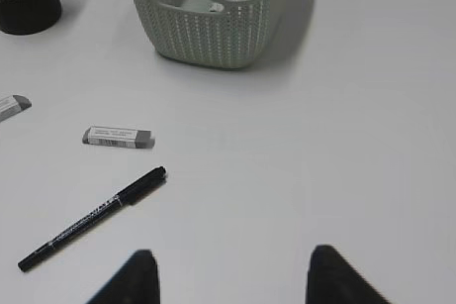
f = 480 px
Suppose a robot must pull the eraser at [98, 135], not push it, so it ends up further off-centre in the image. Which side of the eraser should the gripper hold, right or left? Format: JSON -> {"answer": "left"}
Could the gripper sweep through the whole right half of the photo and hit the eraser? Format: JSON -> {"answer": "no"}
